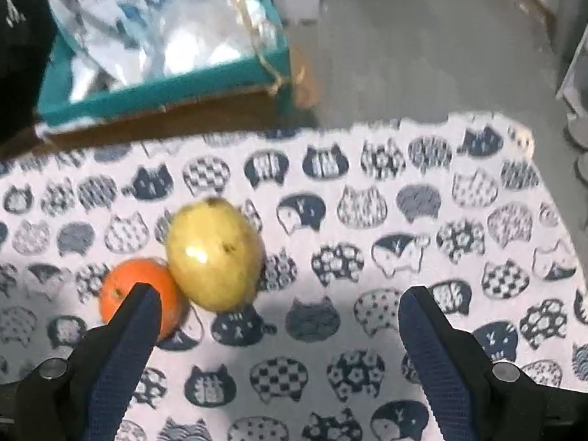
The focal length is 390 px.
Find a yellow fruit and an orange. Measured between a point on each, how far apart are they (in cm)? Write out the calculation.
Yellow fruit: pixel (216, 252), depth ≈ 25.1 cm
Orange: pixel (152, 272), depth ≈ 25.9 cm
Offset in the image plane ≈ 5.0 cm
Depth offset = 25.9 − 25.1 = 0.8 cm
Distance = √(offset in the image plane² + depth offset²) = √(5.0² + 0.8²) = 5.1 cm
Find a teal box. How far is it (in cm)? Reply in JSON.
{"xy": [223, 79], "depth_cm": 47.9}
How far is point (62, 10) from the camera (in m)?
0.449
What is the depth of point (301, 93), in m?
0.578
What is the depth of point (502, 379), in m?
0.069
